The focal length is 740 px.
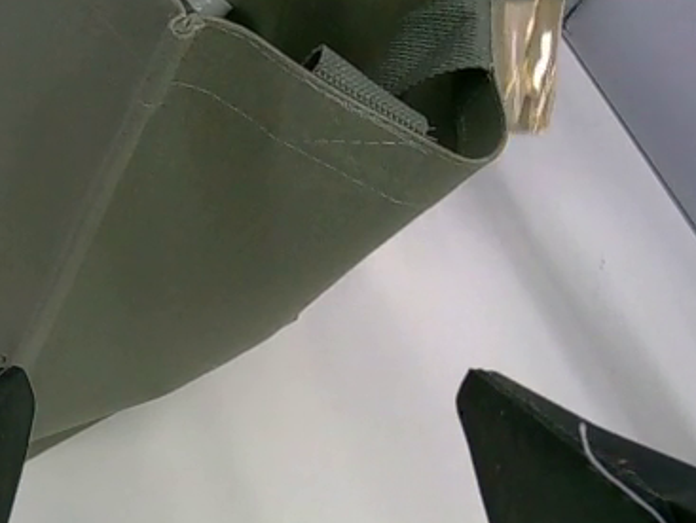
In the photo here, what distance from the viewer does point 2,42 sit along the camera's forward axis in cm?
24.5

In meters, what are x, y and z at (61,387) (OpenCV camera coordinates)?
(-0.131, 0.058, 0.323)

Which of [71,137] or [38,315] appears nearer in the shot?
[71,137]

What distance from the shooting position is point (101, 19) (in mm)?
214

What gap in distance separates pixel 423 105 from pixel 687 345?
1.814 feet

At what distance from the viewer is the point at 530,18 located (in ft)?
1.342

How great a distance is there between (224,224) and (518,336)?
1.425 ft

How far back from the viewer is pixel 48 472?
40.1 centimetres

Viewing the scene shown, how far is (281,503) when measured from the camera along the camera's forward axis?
1.500 ft

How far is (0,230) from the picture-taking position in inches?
10.93

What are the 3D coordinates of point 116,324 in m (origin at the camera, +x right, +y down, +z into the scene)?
(-0.095, 0.026, 0.294)

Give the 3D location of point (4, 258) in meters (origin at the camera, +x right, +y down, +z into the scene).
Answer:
(-0.137, -0.001, 0.281)

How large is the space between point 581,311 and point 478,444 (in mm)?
582

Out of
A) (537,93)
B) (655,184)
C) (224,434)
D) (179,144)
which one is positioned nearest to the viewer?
(179,144)

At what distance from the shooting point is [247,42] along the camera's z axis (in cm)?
20.9

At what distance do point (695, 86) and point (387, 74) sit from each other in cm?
78.8

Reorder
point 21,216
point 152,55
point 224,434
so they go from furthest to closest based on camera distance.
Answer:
point 224,434 > point 21,216 > point 152,55

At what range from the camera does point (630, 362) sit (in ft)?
2.252

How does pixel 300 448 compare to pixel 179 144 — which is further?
pixel 300 448

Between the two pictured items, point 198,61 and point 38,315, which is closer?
point 198,61

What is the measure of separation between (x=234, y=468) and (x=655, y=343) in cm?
44.6

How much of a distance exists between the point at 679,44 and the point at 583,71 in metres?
0.119

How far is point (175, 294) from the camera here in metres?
0.286
